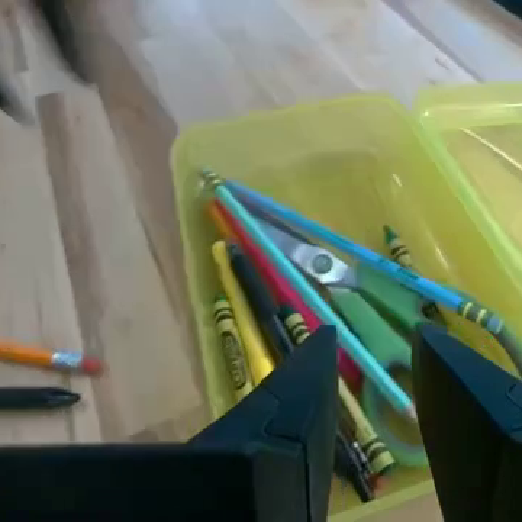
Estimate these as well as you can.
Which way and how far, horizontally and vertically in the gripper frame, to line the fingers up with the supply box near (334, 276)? In the gripper's own frame, pointing the fingers straight at the supply box near (334, 276) calls for a shift of 0.7 cm left and 3.4 cm down.
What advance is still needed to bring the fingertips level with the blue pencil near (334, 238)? The blue pencil near (334, 238) lies ahead of the gripper tips, along the gripper axis, by 14.3 cm.
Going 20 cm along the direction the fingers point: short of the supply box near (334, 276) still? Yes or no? no
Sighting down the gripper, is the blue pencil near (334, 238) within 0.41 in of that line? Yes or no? no
